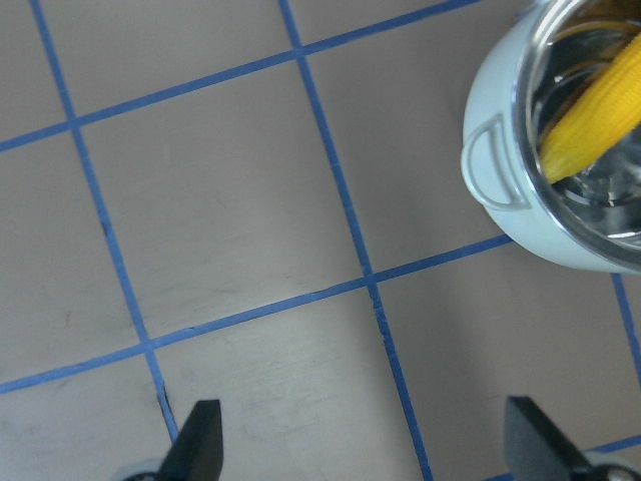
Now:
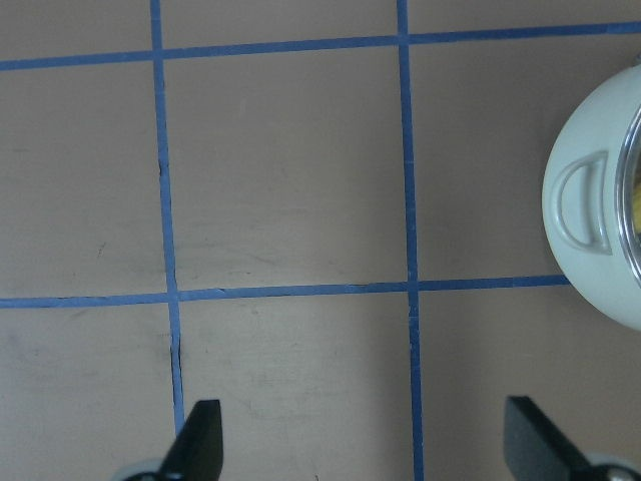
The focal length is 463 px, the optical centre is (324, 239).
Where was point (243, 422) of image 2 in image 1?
[244, 448]
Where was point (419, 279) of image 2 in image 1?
[373, 271]
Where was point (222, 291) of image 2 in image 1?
[192, 329]
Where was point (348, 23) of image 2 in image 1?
[245, 49]
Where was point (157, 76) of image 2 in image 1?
[79, 143]
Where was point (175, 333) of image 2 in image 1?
[158, 380]
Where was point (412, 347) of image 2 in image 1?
[383, 337]
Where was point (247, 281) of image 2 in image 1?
[213, 314]
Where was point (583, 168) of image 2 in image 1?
[485, 134]
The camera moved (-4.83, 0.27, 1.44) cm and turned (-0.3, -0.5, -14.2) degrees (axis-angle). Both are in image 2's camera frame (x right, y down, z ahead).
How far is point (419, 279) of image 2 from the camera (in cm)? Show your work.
Same point in image 1: (373, 271)
Lens distortion: small
Corrected for the turn = (373, 271) rotated by (0.3, 0.5, 14.2) degrees = (368, 280)
Disparity in x = 368 - 419 = -51 px
Pixels from centre = 368 - 324 = 44 px
Depth = (focal length * move right - pixels from centre * move ahead) / disparity = (463 * (-4.83) - 44 * 1.44) / (-51) = (-2236.29 - 63.36) / (-51) = -2299.65 / (-51) = 45.1 cm
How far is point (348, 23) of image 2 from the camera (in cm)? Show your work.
Same point in image 1: (245, 49)
Lens distortion: small
Corrected for the turn = (245, 49) rotated by (0.3, 0.5, 14.2) degrees = (298, 33)
Disparity in x = 298 - 348 = -50 px
Pixels from centre = 298 - 324 = -26 px
Depth = (focal length * move right - pixels from centre * move ahead) / disparity = (463 * (-4.83) - (-26) * 1.44) / (-50) = (-2236.29 - (-37.44)) / (-50) = -2198.85 / (-50) = 44.0 cm
